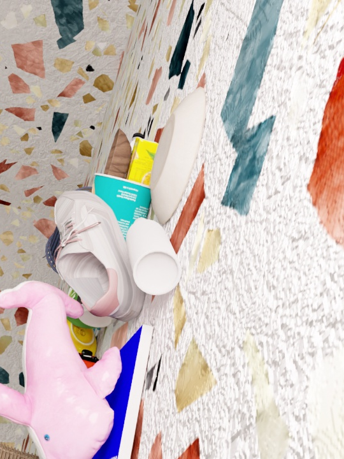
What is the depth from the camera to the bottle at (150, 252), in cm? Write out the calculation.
Opposite edges: (144, 218), (160, 295)
Actual span across the line of sight ≈ 9.6 cm
Span in the image = sqrt((160 - 144)^2 + (295 - 218)^2) = 79 px
Focal length ≈ 580 px
Distance = focal length * actual span / span in the image = 580 * 9.6 / 79 = 70.5 cm
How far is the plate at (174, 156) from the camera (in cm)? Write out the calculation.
Opposite edges: (198, 87), (159, 223)
Actual span across the line of sight ≈ 19.0 cm
Span in the image = sqrt((198 - 159)^2 + (223 - 87)^2) = 141 px
Distance = focal length * actual span / span in the image = 580 * 19.0 / 141 = 78.2 cm
